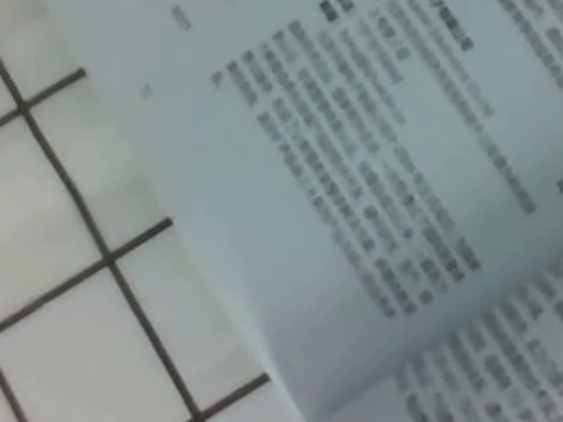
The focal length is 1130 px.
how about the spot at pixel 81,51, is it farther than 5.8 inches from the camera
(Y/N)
Y
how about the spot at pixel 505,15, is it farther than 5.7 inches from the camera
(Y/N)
Y
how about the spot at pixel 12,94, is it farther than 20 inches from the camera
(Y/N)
N
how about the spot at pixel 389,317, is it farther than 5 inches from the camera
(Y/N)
Y
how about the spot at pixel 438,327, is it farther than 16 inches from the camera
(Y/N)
N
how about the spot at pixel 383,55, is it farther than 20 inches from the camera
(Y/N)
N
